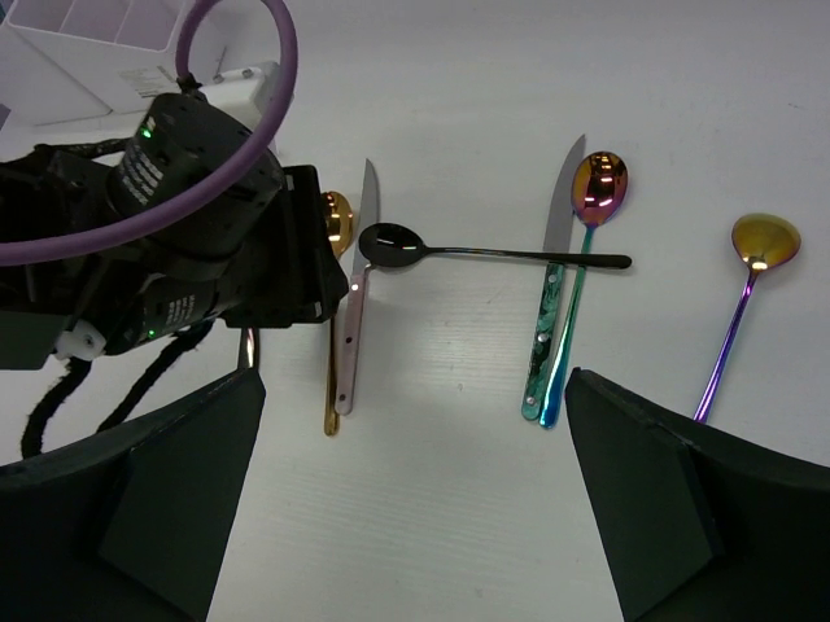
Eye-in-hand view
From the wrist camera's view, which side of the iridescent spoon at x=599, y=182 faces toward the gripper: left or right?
left
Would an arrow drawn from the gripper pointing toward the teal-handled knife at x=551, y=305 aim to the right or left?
right
